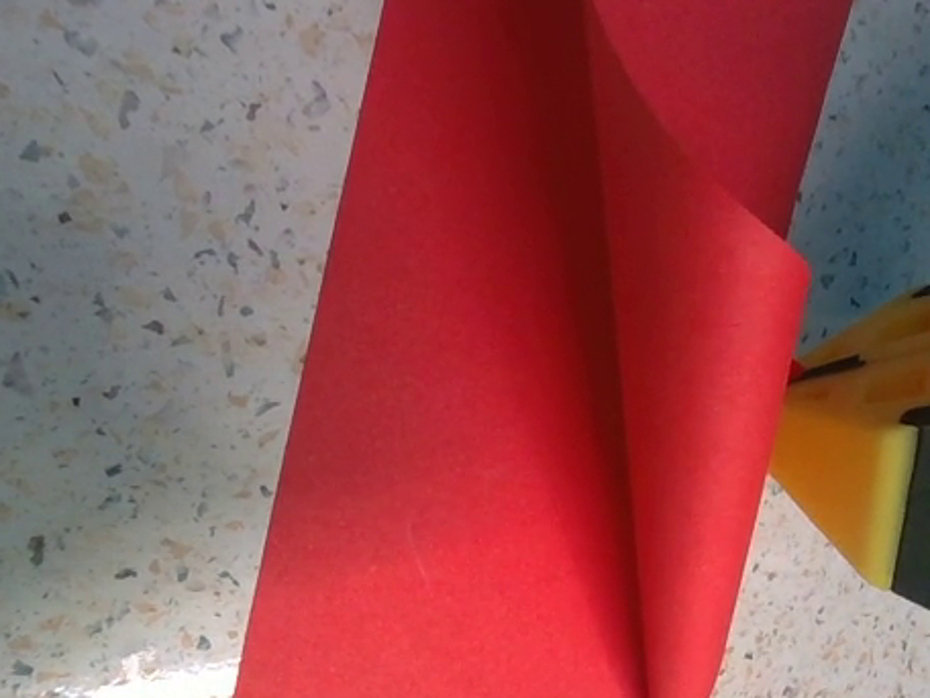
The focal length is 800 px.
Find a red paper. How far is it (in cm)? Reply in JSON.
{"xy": [561, 301], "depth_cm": 14.3}
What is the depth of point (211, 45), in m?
0.110
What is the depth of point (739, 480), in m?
0.130
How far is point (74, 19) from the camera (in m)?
0.102
